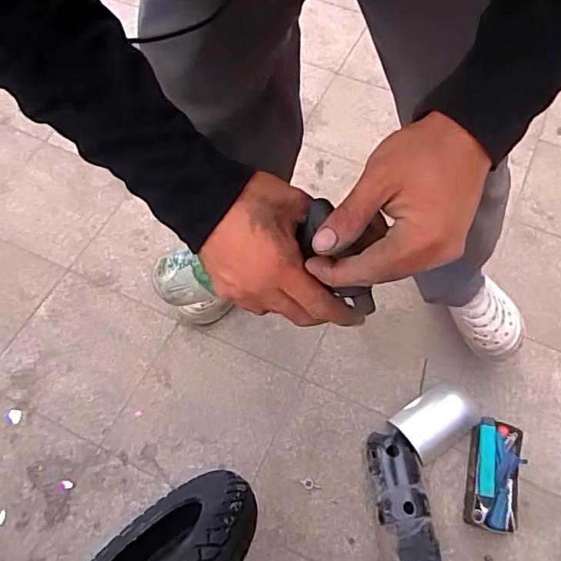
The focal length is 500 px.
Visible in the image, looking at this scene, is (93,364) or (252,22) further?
(93,364)

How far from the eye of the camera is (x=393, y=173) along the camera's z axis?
1.041ft

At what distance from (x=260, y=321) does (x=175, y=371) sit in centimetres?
20.8

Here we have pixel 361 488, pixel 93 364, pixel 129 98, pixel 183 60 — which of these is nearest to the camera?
pixel 129 98

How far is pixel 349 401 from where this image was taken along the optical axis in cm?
101.7

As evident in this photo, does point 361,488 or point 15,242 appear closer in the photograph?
point 361,488

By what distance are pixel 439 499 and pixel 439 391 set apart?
0.692 ft

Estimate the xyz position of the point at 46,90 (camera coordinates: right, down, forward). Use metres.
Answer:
(-0.165, -0.134, 0.361)

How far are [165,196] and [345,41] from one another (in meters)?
1.382

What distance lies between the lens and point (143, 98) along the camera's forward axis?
370 millimetres

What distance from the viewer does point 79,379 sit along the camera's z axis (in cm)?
104.2

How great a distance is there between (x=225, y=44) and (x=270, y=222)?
0.335 meters

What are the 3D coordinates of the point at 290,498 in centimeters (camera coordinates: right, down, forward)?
(1.9, 40.9, 93.0)

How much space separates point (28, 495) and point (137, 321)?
0.388 m

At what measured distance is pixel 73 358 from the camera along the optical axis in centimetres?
106.7

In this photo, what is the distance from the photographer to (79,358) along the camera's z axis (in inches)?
41.97

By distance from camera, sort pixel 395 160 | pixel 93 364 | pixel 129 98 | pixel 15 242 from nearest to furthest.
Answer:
pixel 395 160
pixel 129 98
pixel 93 364
pixel 15 242

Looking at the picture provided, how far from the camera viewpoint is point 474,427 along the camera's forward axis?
0.983 m

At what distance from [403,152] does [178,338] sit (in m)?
0.848

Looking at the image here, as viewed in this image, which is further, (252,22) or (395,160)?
(252,22)

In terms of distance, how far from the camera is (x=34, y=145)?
54.39 inches

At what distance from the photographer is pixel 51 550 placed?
880mm

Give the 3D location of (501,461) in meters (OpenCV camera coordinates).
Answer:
(0.411, 0.338, 0.918)
